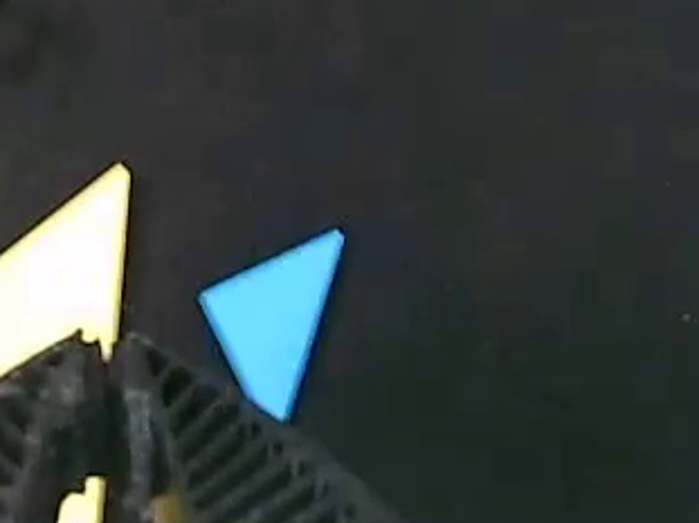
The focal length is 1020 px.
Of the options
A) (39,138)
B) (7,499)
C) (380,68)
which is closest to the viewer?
(7,499)

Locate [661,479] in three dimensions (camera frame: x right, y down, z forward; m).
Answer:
(0.068, 0.048, 0.244)

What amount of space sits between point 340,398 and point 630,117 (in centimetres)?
9.9

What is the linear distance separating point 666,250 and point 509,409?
0.181 ft

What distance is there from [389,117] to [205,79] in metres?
0.04

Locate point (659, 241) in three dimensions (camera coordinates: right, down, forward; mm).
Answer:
(71, -5, 254)

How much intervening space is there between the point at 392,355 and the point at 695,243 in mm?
80

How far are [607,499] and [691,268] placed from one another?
58 millimetres

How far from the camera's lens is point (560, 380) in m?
0.24

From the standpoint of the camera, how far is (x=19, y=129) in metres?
0.21

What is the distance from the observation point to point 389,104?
0.785 ft

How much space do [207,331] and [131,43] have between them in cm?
6.7

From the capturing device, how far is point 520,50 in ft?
0.82

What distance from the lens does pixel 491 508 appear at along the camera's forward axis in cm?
23.1

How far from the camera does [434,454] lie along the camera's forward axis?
0.23m

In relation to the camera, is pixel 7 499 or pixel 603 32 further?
pixel 603 32

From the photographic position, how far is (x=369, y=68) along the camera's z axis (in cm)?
23.9

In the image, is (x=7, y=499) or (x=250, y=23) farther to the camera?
(x=250, y=23)

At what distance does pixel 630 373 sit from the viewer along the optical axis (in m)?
0.25

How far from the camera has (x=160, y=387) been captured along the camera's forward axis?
117 mm

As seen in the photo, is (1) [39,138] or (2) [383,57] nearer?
(1) [39,138]

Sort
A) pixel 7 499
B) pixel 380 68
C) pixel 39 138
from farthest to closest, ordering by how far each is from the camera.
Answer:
1. pixel 380 68
2. pixel 39 138
3. pixel 7 499

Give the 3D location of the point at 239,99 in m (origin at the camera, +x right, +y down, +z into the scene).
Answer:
(-0.025, -0.037, 0.229)
